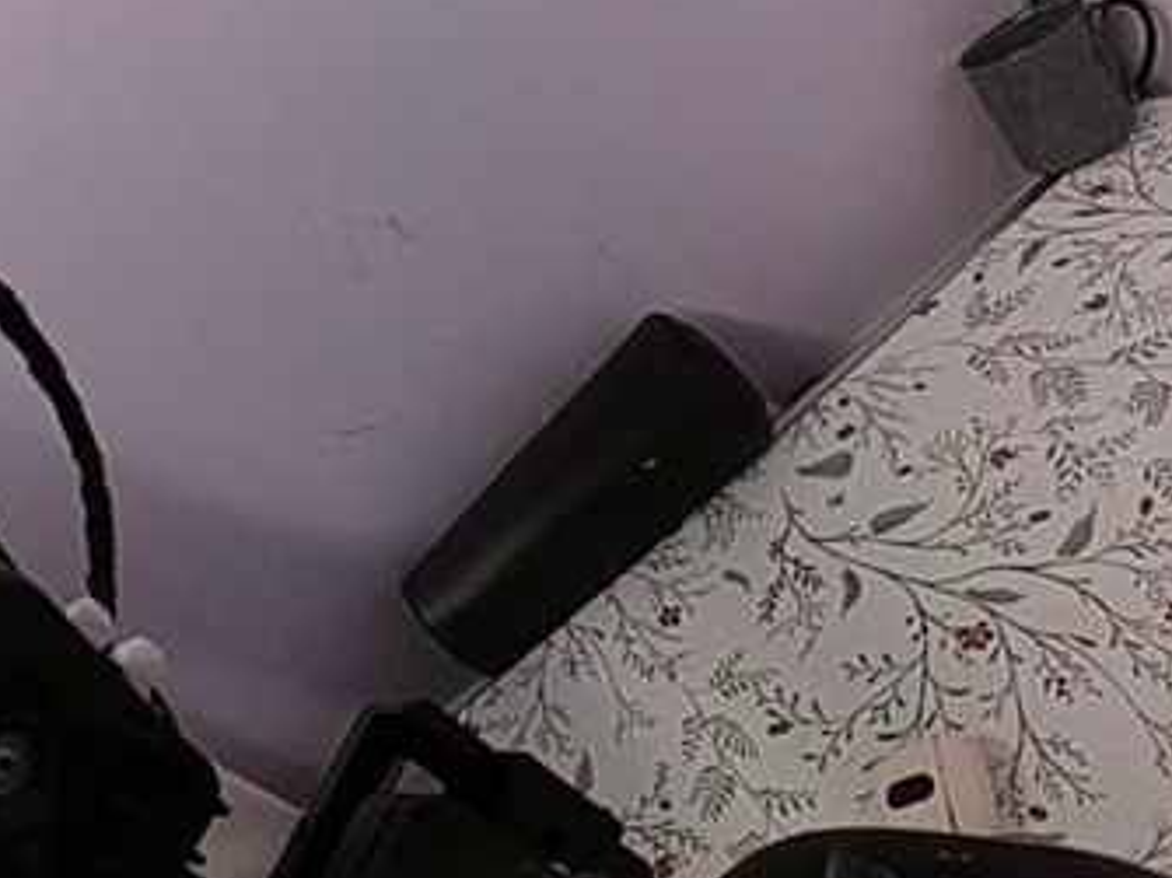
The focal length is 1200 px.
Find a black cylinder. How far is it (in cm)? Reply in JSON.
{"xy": [666, 421], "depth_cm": 61.7}
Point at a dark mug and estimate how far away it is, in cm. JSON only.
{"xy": [1047, 71], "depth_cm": 70.5}
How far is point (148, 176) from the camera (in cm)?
52.2
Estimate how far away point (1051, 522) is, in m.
0.522
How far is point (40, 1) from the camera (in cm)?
47.2
